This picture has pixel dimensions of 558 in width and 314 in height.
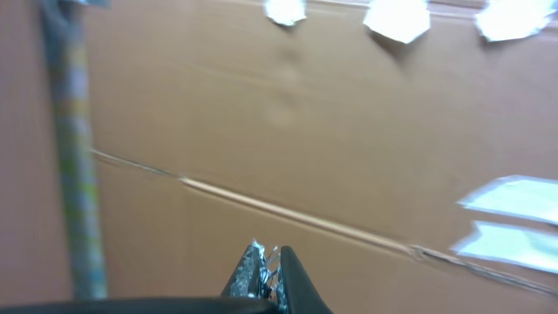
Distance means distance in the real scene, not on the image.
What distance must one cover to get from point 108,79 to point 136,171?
169 mm

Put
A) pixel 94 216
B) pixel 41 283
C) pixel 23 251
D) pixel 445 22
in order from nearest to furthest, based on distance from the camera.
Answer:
pixel 445 22, pixel 23 251, pixel 41 283, pixel 94 216

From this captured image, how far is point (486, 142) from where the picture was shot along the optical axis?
336mm

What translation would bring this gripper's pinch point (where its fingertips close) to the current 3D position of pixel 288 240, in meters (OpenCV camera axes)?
(0.020, 0.108, 0.381)

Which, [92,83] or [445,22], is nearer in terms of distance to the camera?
[445,22]

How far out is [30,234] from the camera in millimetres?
489

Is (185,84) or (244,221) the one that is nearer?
(185,84)

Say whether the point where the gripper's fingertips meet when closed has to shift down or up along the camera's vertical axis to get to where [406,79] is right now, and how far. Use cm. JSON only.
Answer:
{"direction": "up", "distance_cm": 12.6}

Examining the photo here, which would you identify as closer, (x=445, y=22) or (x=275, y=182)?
(x=445, y=22)

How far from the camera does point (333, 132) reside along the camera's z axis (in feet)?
1.27

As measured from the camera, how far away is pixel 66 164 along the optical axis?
0.52 meters

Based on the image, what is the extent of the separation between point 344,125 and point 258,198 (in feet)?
0.61

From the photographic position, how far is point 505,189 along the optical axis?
0.35 metres

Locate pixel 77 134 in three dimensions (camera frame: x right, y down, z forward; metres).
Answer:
(-0.376, -0.039, 0.530)

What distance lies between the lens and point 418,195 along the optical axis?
1.259ft

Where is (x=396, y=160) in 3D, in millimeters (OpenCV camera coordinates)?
(160, 6, 376)

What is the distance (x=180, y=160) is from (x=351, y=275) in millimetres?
344

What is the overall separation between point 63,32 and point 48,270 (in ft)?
1.44

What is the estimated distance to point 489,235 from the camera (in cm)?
37.3

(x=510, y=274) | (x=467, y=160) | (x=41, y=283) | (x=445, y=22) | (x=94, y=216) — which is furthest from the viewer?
(x=94, y=216)

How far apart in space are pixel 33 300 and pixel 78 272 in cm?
8.4

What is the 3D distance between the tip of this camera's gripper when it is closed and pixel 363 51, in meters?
0.31

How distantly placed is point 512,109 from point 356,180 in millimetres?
196

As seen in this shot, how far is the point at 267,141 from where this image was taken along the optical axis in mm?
425

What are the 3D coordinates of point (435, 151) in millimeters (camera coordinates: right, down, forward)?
(202, -5, 357)

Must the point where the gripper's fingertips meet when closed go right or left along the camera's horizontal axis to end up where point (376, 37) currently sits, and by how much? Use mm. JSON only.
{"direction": "right", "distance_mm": 118}

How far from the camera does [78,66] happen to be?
0.49m
